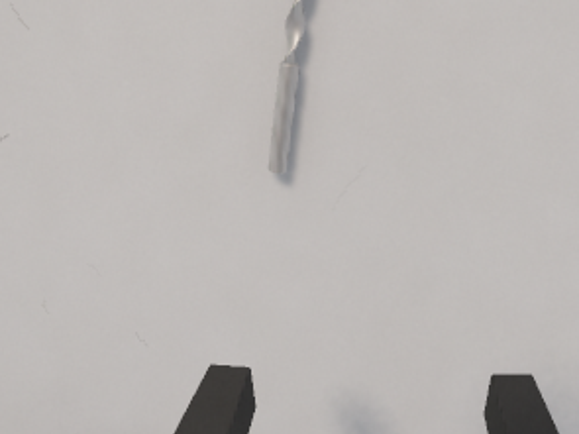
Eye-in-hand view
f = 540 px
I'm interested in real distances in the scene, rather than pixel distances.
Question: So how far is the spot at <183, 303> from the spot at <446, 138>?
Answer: approx. 88 mm

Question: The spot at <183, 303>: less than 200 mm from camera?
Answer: yes

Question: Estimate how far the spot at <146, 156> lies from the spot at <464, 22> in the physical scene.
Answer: approx. 86 mm

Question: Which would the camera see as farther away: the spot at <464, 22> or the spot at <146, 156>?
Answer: the spot at <146, 156>

